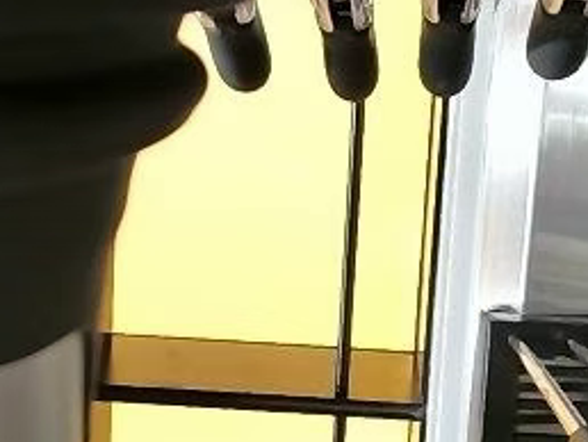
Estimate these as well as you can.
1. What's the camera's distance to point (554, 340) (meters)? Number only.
0.387
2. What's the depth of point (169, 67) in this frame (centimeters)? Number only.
6.2
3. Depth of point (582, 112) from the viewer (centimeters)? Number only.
42.3
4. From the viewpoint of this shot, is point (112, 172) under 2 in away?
nope
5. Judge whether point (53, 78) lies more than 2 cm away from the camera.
yep
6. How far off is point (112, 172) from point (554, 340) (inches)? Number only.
14.5
